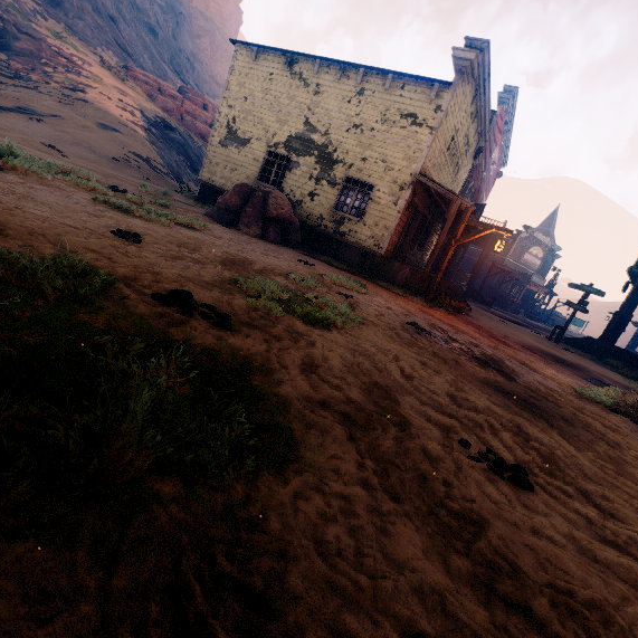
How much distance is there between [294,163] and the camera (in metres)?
15.1

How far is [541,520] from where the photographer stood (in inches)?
90.3

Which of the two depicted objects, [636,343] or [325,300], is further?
[636,343]

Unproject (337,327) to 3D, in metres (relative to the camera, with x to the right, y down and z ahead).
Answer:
(0.27, 0.13, 5.19)

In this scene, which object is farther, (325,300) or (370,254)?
(370,254)

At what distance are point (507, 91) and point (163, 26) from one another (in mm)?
59015

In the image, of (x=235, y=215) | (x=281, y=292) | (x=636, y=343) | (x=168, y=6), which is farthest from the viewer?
(x=168, y=6)

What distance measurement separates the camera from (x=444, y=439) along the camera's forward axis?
2905 millimetres

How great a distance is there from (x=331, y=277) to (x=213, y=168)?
37.0 ft

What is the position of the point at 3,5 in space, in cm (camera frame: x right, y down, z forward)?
(-2303, -2294, 2564)

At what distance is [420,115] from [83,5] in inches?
1762

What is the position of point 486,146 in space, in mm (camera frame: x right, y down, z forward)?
(10933, -11265, 23413)

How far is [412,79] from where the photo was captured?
1284 cm

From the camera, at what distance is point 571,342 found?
70.6 feet

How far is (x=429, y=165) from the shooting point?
13885 millimetres

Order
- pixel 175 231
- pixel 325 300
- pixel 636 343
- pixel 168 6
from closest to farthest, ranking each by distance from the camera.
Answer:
pixel 325 300 < pixel 175 231 < pixel 636 343 < pixel 168 6

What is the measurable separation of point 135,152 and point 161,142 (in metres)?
6.83

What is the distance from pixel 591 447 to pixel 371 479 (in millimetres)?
3605

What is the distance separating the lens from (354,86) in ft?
45.2

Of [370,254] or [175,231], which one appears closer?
[175,231]

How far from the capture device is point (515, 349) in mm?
10515

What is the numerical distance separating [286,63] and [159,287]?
15213 millimetres

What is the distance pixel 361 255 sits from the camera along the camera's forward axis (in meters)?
14.3
